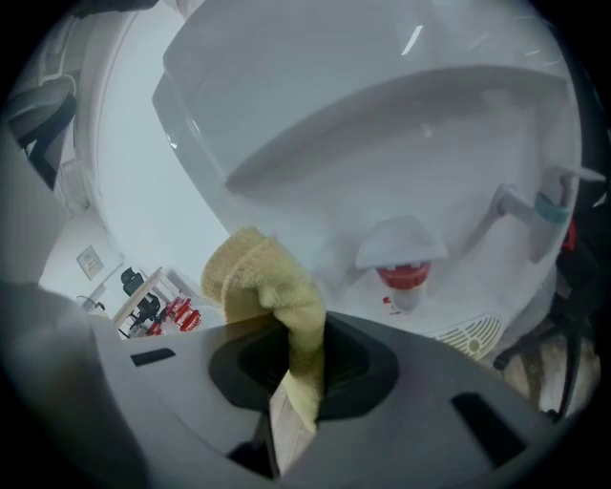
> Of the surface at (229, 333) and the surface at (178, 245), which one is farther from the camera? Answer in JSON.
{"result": "surface at (178, 245)"}
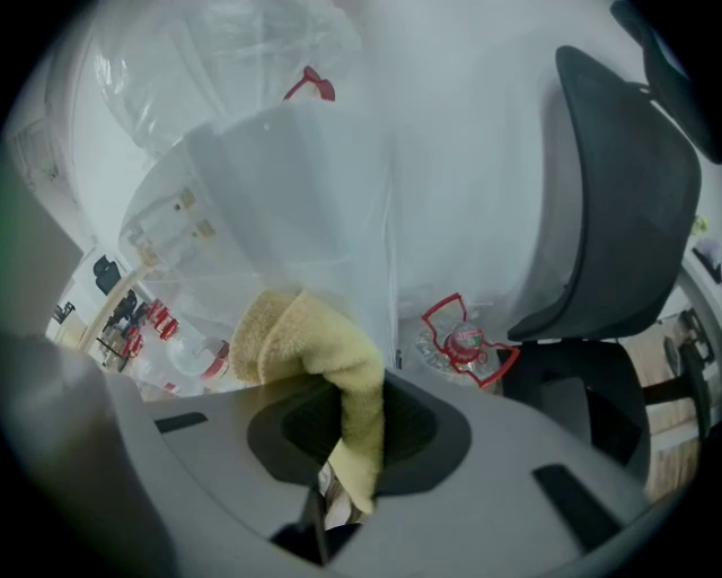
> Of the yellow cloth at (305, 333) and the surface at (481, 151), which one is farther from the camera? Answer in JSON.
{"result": "surface at (481, 151)"}
